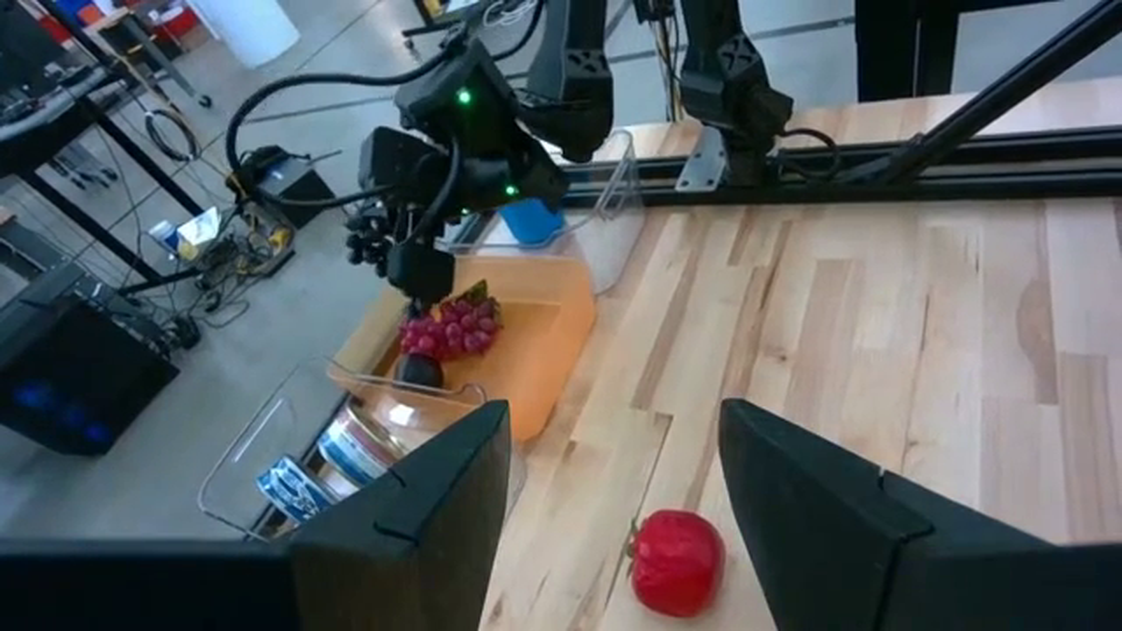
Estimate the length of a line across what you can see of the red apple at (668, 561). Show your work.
Physical size ≈ 5.9 cm
Edge pixels: (632, 554), (721, 572)
Size in the image = √((721 − 632)² + (572 − 554)²) = 91 px
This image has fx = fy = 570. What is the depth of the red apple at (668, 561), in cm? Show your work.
Depth = focal length × physical size ÷ size in the image = 570 × 5.9 ÷ 91 = 37.0 cm
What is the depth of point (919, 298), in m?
0.48
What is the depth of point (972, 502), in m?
0.37
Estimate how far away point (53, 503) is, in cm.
224.0
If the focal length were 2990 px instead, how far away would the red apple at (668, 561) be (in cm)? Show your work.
Depth = focal length × physical size ÷ size in the image = 2990 × 5.9 ÷ 91 = 193.9 cm
